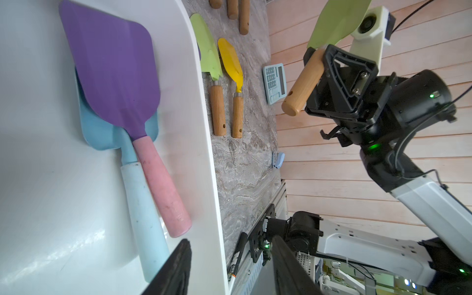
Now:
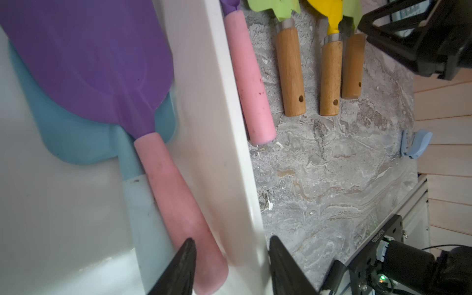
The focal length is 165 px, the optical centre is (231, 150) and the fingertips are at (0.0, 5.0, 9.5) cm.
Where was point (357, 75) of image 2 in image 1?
[250, 116]
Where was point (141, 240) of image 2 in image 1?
[139, 203]
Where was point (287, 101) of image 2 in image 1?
[216, 126]
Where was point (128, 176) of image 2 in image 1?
[130, 161]
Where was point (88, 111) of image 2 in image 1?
[108, 117]
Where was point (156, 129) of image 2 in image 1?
[147, 134]
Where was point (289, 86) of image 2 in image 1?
[217, 117]
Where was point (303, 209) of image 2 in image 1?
[223, 197]
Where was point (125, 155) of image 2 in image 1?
[128, 148]
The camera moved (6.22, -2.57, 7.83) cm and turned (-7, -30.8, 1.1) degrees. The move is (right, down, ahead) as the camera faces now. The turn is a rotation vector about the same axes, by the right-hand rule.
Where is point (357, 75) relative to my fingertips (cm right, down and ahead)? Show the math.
Same point in image 1: (250, 116)
Lens distortion: small
Without the rotation = (250, 116) rotated by (7, 30.8, -1.1) degrees = (359, 81)
Disparity in y = 81 - 75 = 6 px, too small to triangulate
Depth ~ 22.7 cm
Right of the camera ~ 17.3 cm
Down from the camera ~ -9.7 cm
From the fingertips = (right, down, depth) - fingertips = (17.3, -9.7, 22.7) - (0.0, 5.0, 9.5) = (17.3, -14.7, 13.2) cm
If I closed now, would that point be between the fingertips? no
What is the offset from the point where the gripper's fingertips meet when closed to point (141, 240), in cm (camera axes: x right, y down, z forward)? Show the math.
Same point in image 1: (139, 203)
Lens distortion: small
Without the rotation = (139, 203) rotated by (7, 30.8, -1.1) degrees = (238, 177)
Disparity in x = 238 - 141 = 97 px
Pixels from centre = 238 - 231 = 7 px
Depth = (focal length * move right - pixels from centre * move ahead) / disparity = (165 * 6.22 - 7 * 7.83) / 97 = (1026.3 - 54.81) / 97 = 971.49 / 97 = 10.0 cm
Right of the camera ~ -5.4 cm
Down from the camera ~ 5.0 cm
From the fingertips = (right, down, depth) - fingertips = (-5.4, 5.0, 10.0) - (0.0, 5.0, 9.5) = (-5.4, 0.0, 0.5) cm
If I closed now, would that point be between the fingertips? no
